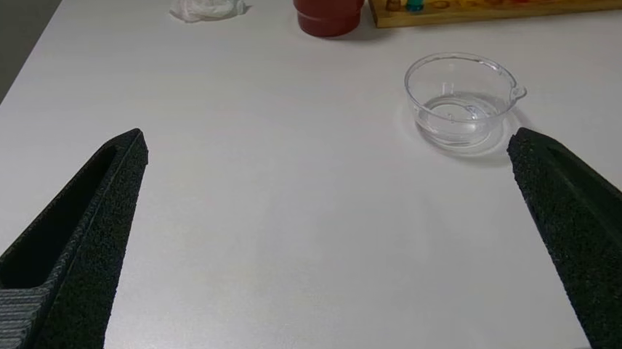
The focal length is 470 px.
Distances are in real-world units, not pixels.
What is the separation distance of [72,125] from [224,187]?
174mm

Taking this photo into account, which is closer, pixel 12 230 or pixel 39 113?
pixel 12 230

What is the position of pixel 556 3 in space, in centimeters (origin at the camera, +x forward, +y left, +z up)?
(49.7, -25.9, 18.2)

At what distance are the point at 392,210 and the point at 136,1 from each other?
432 millimetres

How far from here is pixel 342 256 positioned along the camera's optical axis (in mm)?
321

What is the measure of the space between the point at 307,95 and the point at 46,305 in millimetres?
378

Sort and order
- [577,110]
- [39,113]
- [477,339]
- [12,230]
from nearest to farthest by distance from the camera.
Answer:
[477,339], [12,230], [577,110], [39,113]

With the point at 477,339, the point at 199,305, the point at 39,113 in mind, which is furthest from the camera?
the point at 39,113

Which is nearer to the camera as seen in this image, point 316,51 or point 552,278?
point 552,278

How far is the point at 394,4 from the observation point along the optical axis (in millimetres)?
501

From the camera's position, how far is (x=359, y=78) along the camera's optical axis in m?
0.447

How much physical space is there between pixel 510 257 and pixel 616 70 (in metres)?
0.247

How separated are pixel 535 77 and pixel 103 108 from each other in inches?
16.03

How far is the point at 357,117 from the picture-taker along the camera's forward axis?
412 mm

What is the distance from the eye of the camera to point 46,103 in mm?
450

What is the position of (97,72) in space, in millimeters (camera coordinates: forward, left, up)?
(478, 225, 107)

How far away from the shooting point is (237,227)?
1.116ft

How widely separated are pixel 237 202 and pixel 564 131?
271mm

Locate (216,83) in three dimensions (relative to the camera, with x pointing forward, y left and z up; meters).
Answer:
(0.455, 0.093, 0.090)

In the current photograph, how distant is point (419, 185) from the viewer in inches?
14.12

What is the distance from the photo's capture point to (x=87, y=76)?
1.559 ft

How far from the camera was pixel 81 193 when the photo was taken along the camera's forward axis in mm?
93

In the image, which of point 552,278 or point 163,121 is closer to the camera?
point 552,278
